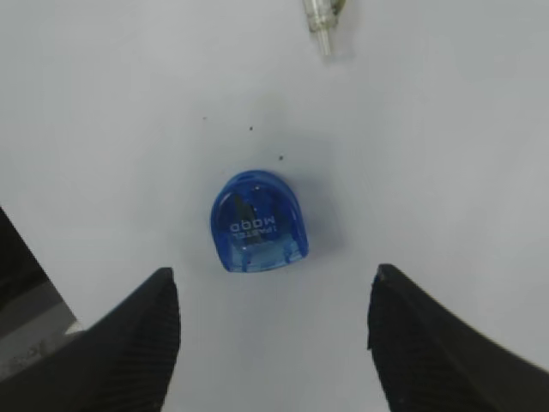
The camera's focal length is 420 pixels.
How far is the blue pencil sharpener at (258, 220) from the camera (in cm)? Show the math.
True span: about 3.7 cm
Edge pixels: (211, 232), (301, 210)
Span in the image = sqrt((301 - 211)^2 + (232 - 210)^2) = 93 px
Depth = focal length * true span / span in the image = 420 * 3.7 / 93 = 16.7 cm
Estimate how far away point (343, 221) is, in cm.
18.3
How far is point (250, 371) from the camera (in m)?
0.203
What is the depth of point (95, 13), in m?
0.167
